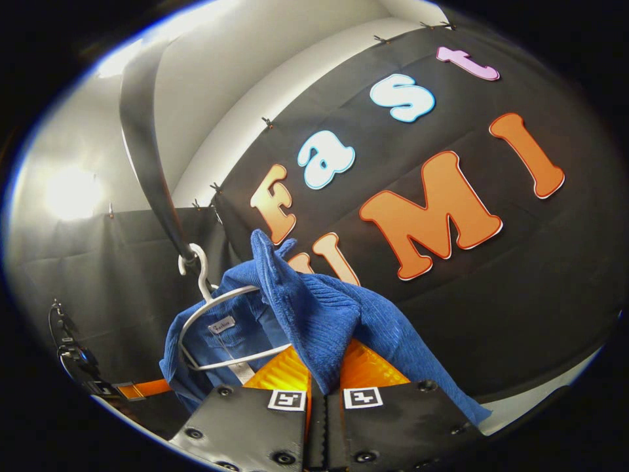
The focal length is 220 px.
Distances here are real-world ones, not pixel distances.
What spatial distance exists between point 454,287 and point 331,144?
719 millimetres

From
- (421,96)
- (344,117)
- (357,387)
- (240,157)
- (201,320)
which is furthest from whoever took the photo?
(240,157)

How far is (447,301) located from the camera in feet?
1.829

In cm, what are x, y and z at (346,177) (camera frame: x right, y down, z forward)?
(11.0, -22.9, 70.1)

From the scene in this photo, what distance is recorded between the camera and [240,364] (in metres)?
0.222

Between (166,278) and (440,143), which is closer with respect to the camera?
(440,143)

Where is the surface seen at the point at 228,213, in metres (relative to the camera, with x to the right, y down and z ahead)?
(-0.459, -0.139, 1.058)

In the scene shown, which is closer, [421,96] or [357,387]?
[357,387]

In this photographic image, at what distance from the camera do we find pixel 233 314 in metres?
0.239

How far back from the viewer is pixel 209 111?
1.584 metres

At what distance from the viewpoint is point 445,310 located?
1.843 feet

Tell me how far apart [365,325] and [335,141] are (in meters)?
0.761

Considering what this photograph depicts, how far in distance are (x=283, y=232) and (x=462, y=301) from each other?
0.741 m

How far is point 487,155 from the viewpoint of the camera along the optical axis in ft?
1.420

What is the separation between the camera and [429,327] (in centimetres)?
59.2

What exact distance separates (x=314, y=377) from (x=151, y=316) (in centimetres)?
106.8

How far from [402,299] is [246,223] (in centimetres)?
78.3

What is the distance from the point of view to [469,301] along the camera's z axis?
1.697 feet

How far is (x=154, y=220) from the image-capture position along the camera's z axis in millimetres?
849

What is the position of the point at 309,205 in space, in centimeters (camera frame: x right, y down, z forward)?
(-1.9, -13.0, 78.5)

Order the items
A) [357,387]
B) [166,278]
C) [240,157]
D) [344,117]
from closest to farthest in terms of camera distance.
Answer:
[357,387]
[344,117]
[166,278]
[240,157]

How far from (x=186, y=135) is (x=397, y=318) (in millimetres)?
2441

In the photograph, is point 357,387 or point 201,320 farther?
point 201,320
